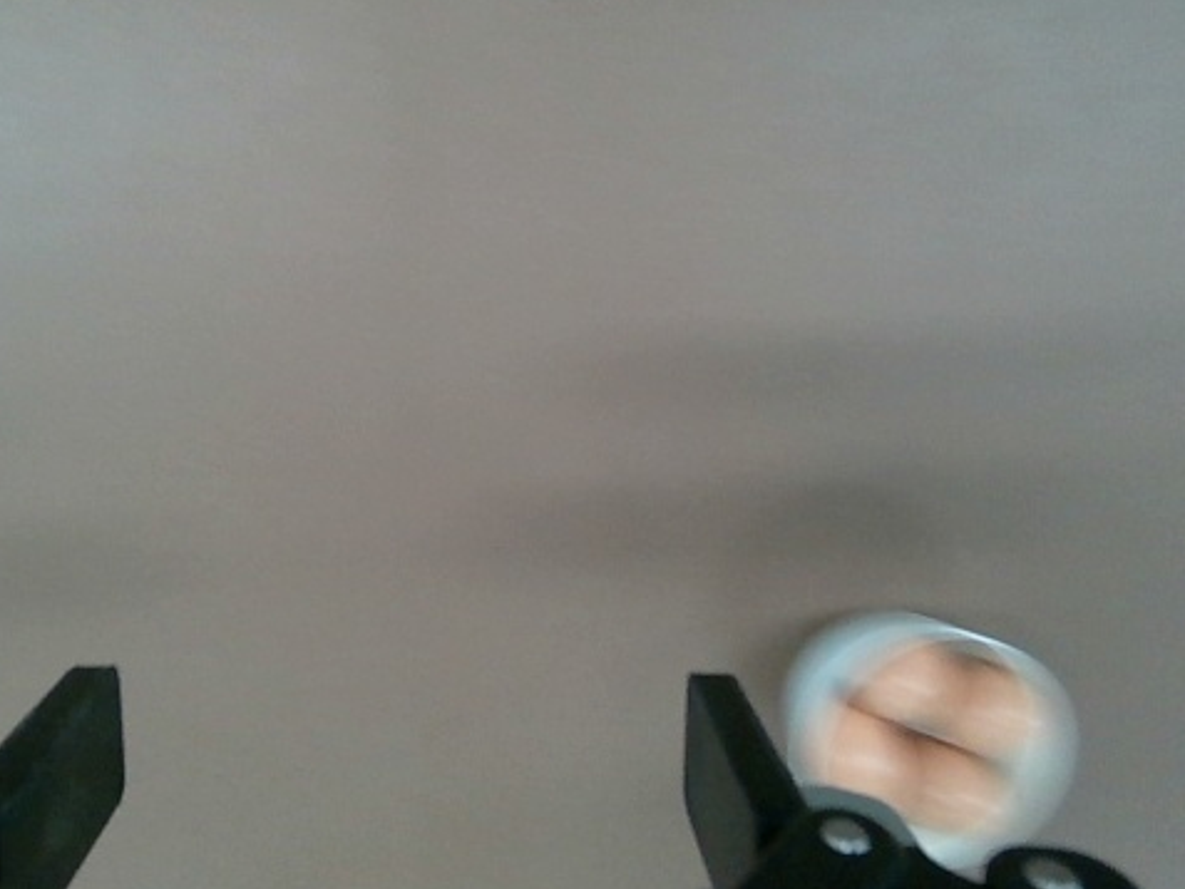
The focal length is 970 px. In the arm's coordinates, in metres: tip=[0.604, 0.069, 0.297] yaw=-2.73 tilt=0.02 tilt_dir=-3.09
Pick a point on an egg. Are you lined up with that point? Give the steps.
Egg: pixel (962, 793)
Going straight down, the gripper lands at: (432, 392)
Offset right in the picture ~ 0.239 m
Offset up in the picture ~ -0.181 m
Picture right, in the arm's axes = (cos(yaw), sin(yaw)) = (cos(-2.73), sin(-2.73)) = (-0.916, -0.400)
Picture up, in the arm's axes = (-sin(yaw), cos(yaw)) = (0.400, -0.916)
Move = offset right * picture right + offset up * picture up = 0.239 * (-0.916, -0.400) + (-0.181) * (0.400, -0.916) = (-0.291, 0.070) m
New position = tip + move = (0.604, 0.069) + (-0.291, 0.070) = (0.313, 0.139) m
Length of the move = sqrt((-0.291)**2 + 0.070**2) = 0.299 m
Lined up (within 0.02 m)? 0.299 >= 0.02, so no
